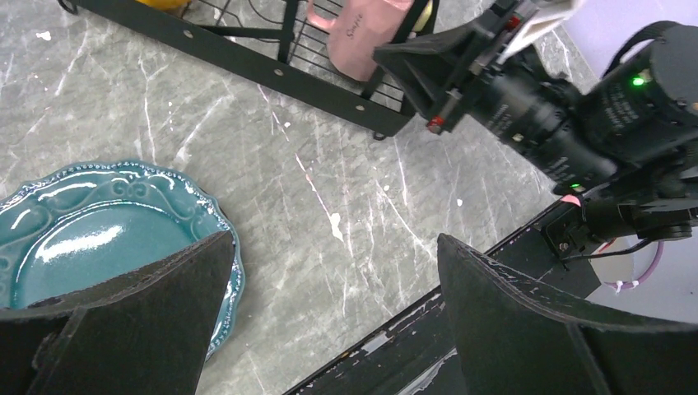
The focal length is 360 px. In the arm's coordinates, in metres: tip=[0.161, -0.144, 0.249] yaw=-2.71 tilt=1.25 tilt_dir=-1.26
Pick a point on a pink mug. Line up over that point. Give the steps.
Pink mug: pixel (365, 26)
Where the gripper would land: (263, 290)
Offset right in the image ≈ 0.069 m
Offset up in the image ≈ 0.262 m
Image right, in the arm's axes = (cos(yaw), sin(yaw)) = (cos(-2.71), sin(-2.71)) = (-0.908, -0.418)
Image up, in the arm's axes = (-sin(yaw), cos(yaw)) = (0.418, -0.908)
Move = offset right × image right + offset up × image up = 0.069 × (-0.908, -0.418) + 0.262 × (0.418, -0.908) = (0.047, -0.267) m
Goal = tip + move = (0.161, -0.144) + (0.047, -0.267) = (0.208, -0.411) m
Distance to move = √(0.047² + (-0.267)²) = 0.271 m
Lined up before the move (within 0.02 m)? 0.271 ≥ 0.02, so no
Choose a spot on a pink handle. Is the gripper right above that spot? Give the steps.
Pink handle: pixel (323, 24)
Where the gripper would land: (263, 290)
Offset right in the image ≈ 0.040 m
Offset up in the image ≈ 0.313 m
Image right, in the arm's axes = (cos(yaw), sin(yaw)) = (cos(-2.71), sin(-2.71)) = (-0.908, -0.418)
Image up, in the arm's axes = (-sin(yaw), cos(yaw)) = (0.418, -0.908)
Move = offset right × image right + offset up × image up = 0.040 × (-0.908, -0.418) + 0.313 × (0.418, -0.908) = (0.095, -0.301) m
Goal = tip + move = (0.161, -0.144) + (0.095, -0.301) = (0.256, -0.445) m
Distance to move = √(0.095² + (-0.301)²) = 0.316 m
Lined up (within 0.02 m)? 0.316 ≥ 0.02, so no
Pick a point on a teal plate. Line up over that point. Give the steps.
Teal plate: pixel (98, 220)
Where the gripper would land: (263, 290)
Offset right in the image ≈ -0.149 m
Offset up in the image ≈ 0.050 m
Image right, in the arm's axes = (cos(yaw), sin(yaw)) = (cos(-2.71), sin(-2.71)) = (-0.908, -0.418)
Image up, in the arm's axes = (-sin(yaw), cos(yaw)) = (0.418, -0.908)
Move = offset right × image right + offset up × image up = -0.149 × (-0.908, -0.418) + 0.050 × (0.418, -0.908) = (0.156, 0.017) m
Goal = tip + move = (0.161, -0.144) + (0.156, 0.017) = (0.317, -0.127) m
Distance to move = √(0.156² + 0.017²) = 0.157 m
Lined up before the move (within 0.02 m)? 0.157 ≥ 0.02, so no
